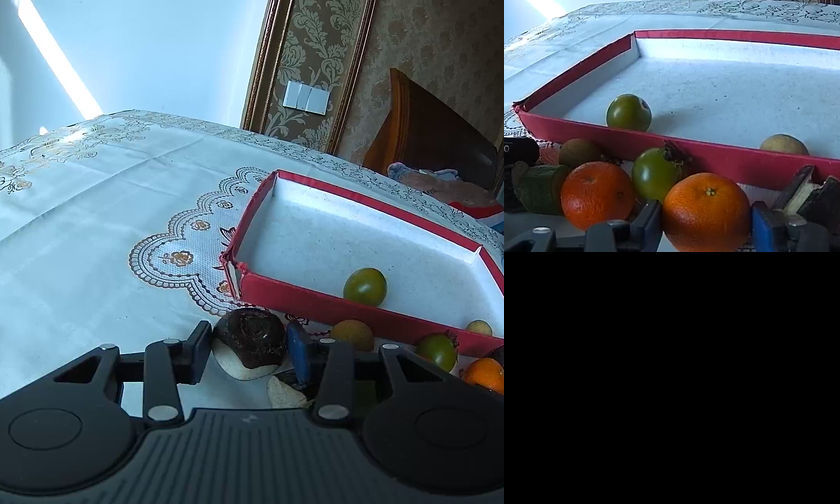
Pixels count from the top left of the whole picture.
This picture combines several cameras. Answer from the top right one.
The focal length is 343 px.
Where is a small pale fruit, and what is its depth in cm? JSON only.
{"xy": [784, 145], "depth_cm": 19.5}
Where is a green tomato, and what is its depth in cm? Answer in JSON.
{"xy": [629, 112], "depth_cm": 25.0}
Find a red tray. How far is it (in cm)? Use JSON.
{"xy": [725, 158], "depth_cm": 19.4}
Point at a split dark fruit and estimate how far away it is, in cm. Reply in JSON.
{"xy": [815, 197], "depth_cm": 15.4}
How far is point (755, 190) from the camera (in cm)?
20.0
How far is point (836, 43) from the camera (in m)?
0.32
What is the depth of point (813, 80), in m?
0.31
